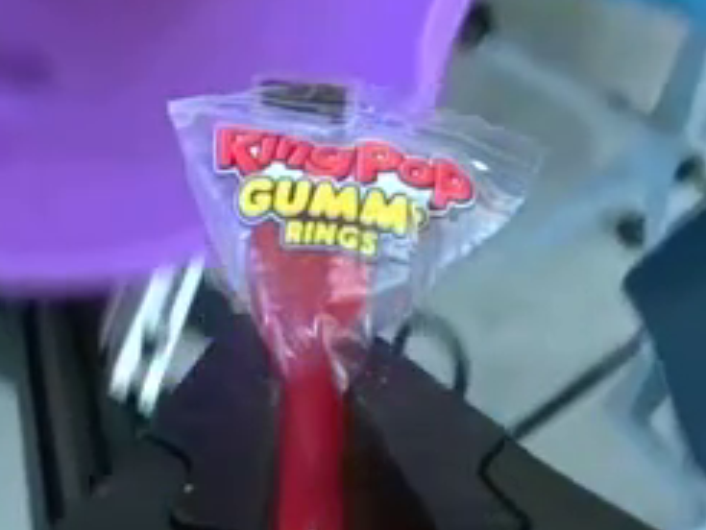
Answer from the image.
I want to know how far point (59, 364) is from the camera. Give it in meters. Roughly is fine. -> 0.27 meters.
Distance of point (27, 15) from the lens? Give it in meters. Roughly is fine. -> 0.26 meters.
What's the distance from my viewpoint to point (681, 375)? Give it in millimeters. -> 1181 millimeters.
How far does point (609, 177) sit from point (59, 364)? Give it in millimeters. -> 1450 millimeters.
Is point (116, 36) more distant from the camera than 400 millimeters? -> No.
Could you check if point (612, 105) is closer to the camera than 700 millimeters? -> No.
